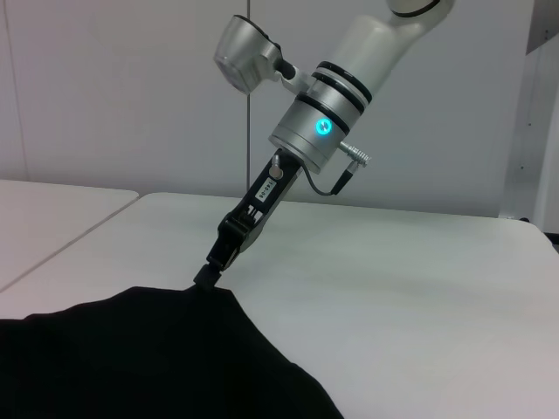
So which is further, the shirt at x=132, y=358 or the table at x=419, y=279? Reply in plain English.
Of the pair the shirt at x=132, y=358 and the table at x=419, y=279, the one farther out is the table.
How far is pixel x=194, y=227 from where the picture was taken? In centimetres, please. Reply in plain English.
Relative to the camera, pixel x=194, y=227 sits at a depth of 69.3 cm.
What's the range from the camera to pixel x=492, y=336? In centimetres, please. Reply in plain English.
The camera sees pixel x=492, y=336 at a depth of 45.6 cm.
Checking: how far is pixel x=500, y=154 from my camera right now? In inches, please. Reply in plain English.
The estimated depth of pixel x=500, y=154 from the camera is 29.3 in.
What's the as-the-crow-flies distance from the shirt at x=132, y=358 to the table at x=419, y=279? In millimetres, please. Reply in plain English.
The distance from the shirt at x=132, y=358 to the table at x=419, y=279 is 305 mm.
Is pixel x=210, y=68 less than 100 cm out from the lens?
yes
